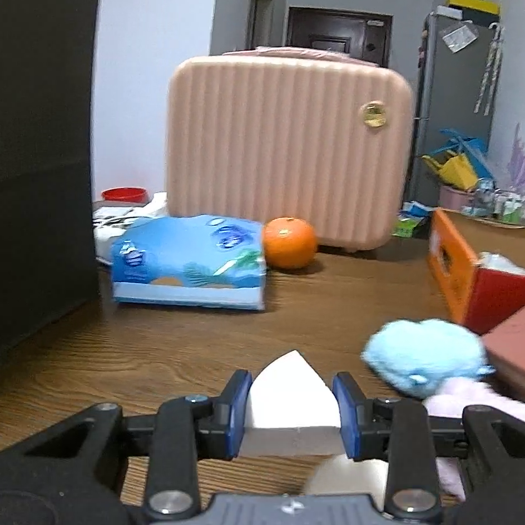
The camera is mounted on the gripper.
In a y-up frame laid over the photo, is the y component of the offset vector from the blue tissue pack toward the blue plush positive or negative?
negative

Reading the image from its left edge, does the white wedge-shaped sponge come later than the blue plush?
no

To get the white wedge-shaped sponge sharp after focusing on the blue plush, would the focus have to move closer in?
yes

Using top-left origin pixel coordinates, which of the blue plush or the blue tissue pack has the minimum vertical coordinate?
the blue tissue pack

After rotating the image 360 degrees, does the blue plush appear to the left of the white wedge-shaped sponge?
no

